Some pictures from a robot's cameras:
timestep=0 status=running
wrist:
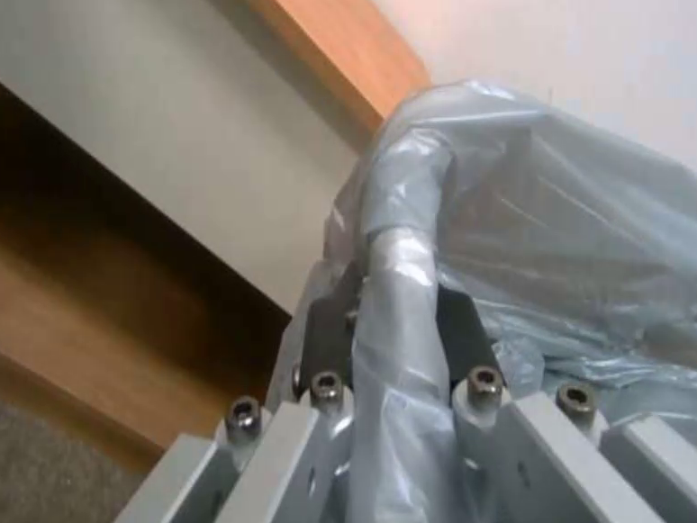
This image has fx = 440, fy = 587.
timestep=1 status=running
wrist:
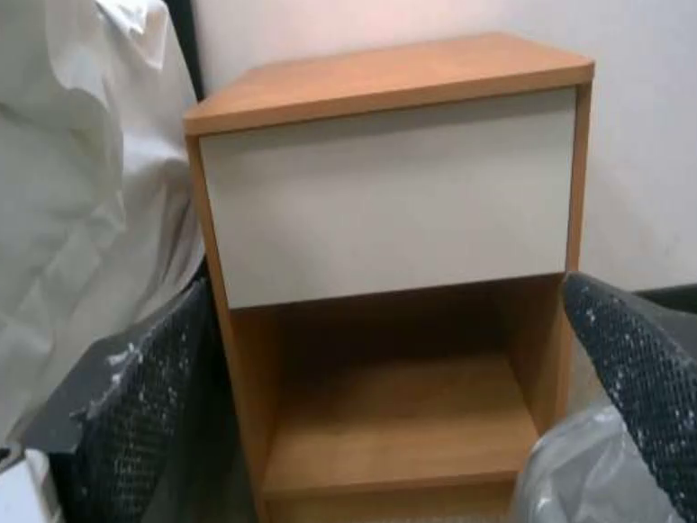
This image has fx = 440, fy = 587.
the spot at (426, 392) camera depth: 69.5 centimeters
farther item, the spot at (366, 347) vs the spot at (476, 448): the spot at (366, 347)
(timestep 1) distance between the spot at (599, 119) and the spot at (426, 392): 45.8 centimeters
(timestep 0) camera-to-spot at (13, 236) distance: 49.4 centimeters
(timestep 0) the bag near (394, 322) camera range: 11.5 centimeters
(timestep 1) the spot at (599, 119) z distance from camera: 74.6 centimeters
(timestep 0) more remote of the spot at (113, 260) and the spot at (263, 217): the spot at (113, 260)
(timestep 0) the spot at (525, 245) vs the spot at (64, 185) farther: the spot at (64, 185)
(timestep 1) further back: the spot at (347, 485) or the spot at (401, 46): the spot at (401, 46)
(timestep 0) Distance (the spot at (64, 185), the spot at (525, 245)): 59.4 centimeters
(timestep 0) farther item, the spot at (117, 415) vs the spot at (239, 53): the spot at (117, 415)
